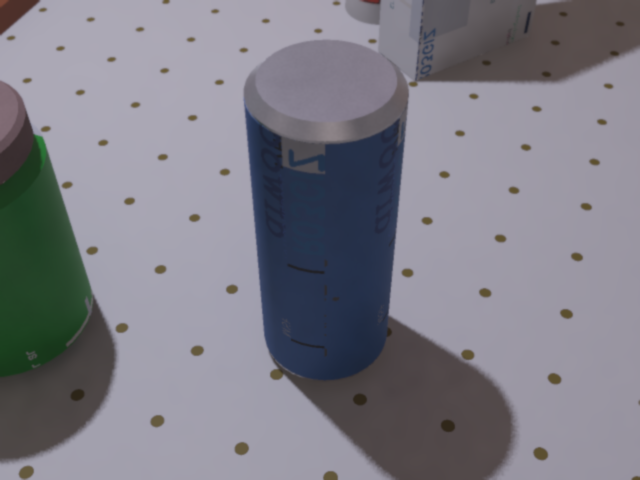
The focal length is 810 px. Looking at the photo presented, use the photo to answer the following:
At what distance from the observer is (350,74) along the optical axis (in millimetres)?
258

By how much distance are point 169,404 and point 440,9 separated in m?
0.27

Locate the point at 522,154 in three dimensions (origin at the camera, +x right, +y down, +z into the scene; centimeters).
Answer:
(11.0, -4.6, 43.7)

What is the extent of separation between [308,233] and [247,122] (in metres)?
0.04

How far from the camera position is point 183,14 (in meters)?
0.54

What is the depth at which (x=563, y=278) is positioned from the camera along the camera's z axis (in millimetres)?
375

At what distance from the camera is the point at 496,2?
0.48 meters

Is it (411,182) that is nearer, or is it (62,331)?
(62,331)

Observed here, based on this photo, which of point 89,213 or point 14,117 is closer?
point 14,117

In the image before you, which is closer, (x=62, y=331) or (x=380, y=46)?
(x=62, y=331)

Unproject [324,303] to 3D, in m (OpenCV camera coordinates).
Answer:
(0.002, 0.023, 0.295)

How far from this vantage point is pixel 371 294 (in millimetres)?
301

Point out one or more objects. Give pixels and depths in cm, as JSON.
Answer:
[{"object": "can", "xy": [325, 201], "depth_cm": 25.8}]

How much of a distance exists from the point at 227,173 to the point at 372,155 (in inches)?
7.44

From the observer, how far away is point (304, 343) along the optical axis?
315 mm

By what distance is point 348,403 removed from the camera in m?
0.33

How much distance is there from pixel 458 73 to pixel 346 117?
0.876 ft

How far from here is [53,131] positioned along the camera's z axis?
452mm
